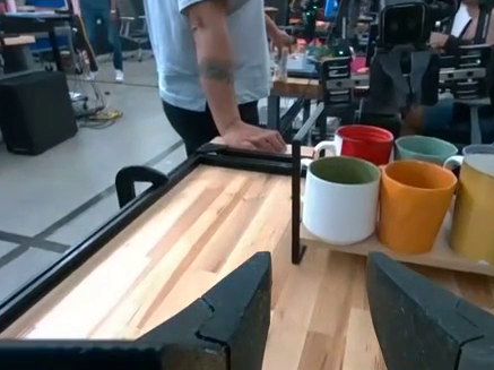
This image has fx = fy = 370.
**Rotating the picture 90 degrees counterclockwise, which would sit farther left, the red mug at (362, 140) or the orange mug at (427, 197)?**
the red mug

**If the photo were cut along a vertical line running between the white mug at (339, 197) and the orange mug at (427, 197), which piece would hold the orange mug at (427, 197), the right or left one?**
right

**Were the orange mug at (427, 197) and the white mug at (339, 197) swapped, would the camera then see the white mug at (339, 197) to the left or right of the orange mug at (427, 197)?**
right

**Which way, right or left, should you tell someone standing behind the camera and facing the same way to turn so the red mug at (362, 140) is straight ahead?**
right

